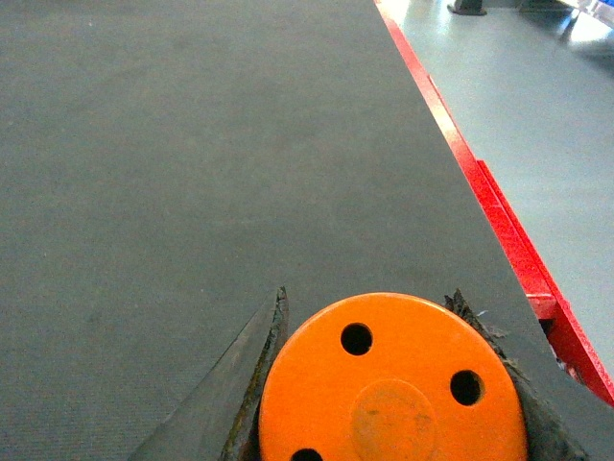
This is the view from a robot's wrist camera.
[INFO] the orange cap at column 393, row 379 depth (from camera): 69 millimeters.
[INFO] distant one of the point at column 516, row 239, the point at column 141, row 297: The point at column 516, row 239.
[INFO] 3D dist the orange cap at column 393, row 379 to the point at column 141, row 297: 307 millimeters.
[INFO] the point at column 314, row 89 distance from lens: 610 millimeters.
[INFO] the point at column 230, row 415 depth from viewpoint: 62 millimeters.
